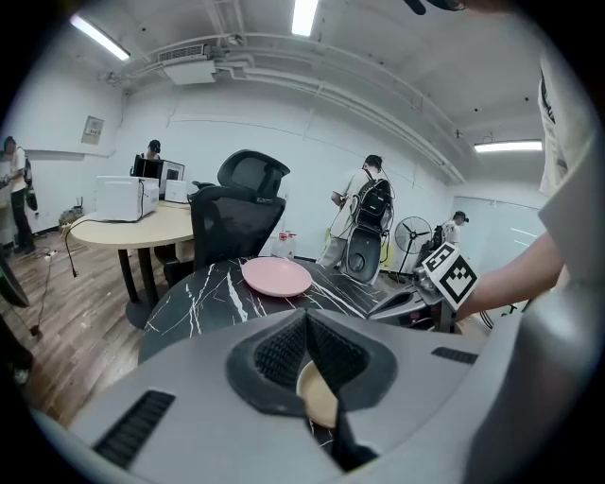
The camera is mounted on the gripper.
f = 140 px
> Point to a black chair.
<247, 189>
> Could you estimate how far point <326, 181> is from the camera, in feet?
7.4
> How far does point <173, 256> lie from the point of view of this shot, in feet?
1.9
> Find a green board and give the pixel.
no green board visible
